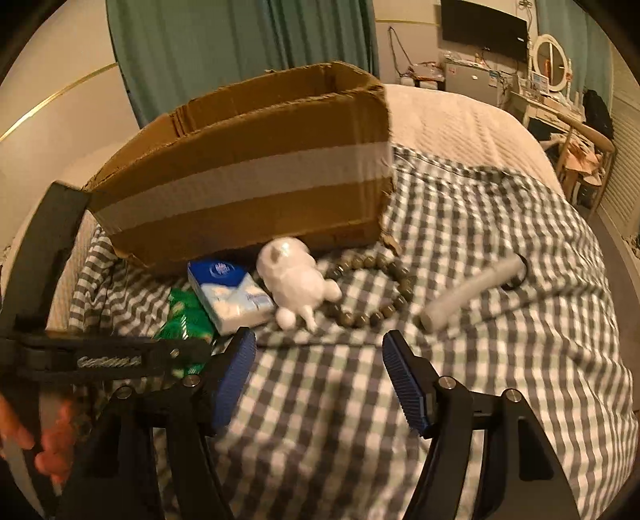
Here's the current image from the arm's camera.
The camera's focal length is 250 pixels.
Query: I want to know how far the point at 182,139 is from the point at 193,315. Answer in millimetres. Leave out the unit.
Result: 134
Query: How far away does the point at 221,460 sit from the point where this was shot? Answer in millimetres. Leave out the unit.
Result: 121
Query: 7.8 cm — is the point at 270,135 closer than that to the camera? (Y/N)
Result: N
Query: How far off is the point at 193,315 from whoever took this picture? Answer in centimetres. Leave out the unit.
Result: 18.0
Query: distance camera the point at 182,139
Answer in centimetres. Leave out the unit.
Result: 12.9
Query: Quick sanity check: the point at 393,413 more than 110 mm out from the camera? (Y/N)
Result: Y
